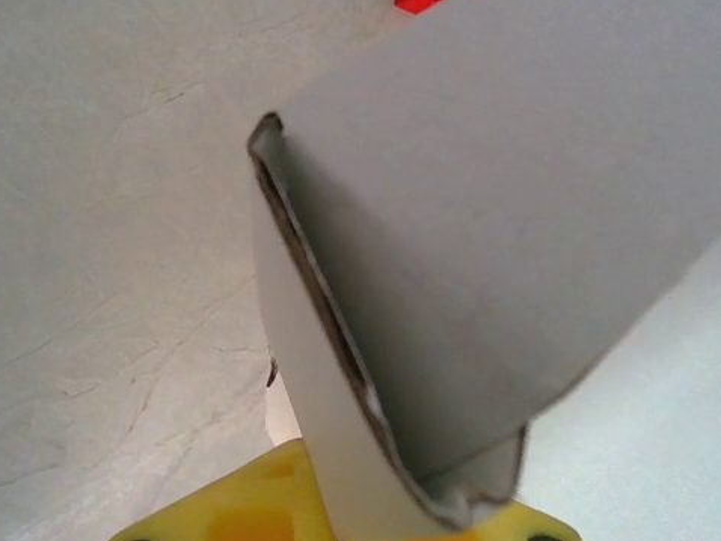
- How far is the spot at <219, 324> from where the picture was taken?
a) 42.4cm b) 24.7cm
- b
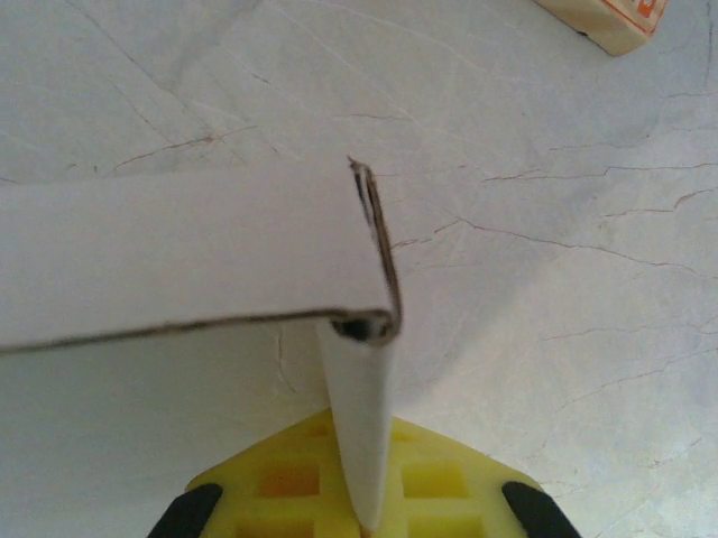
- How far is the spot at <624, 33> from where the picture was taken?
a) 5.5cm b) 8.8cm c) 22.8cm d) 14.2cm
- d
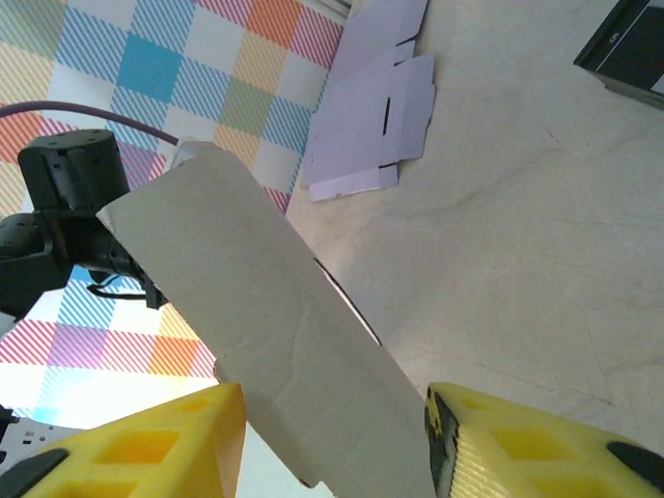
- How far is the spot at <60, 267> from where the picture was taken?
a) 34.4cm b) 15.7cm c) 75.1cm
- a
